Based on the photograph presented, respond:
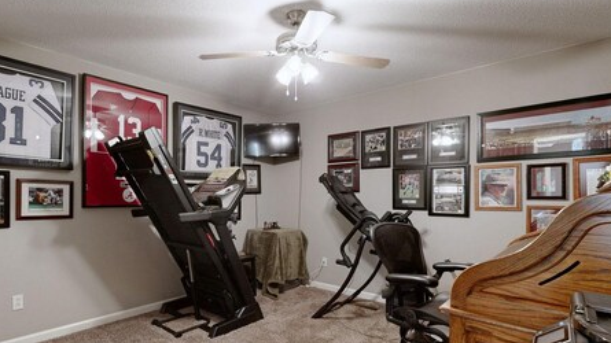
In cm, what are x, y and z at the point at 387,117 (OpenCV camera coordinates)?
(90, -61, 419)

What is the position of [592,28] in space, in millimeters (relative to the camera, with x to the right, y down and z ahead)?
(2054, -1031, 2941)

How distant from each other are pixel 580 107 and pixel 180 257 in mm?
3704

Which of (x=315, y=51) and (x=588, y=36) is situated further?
(x=588, y=36)

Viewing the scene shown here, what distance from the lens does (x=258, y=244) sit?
426 cm

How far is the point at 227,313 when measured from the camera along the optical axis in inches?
125

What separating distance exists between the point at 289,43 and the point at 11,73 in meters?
2.24

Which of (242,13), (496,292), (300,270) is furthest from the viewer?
(300,270)

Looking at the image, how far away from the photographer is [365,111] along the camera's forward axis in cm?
435

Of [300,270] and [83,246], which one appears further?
[300,270]

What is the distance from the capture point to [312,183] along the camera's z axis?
4.73 metres

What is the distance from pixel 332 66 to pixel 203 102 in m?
1.62

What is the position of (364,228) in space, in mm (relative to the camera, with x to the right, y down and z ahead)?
(574, 602, 3633)

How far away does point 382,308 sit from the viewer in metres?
3.79

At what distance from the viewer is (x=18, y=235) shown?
96.3 inches

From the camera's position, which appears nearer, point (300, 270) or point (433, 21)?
point (433, 21)

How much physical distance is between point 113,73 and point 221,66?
1.08 m

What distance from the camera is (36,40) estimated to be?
2578mm

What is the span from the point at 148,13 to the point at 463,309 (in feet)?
8.20

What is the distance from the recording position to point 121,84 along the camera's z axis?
3.25 meters

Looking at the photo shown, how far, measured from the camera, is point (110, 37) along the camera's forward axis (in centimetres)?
262

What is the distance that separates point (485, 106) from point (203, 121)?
9.72 feet

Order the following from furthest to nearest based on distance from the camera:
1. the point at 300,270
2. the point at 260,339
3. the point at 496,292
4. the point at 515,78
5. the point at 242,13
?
the point at 300,270 > the point at 515,78 > the point at 260,339 > the point at 242,13 > the point at 496,292
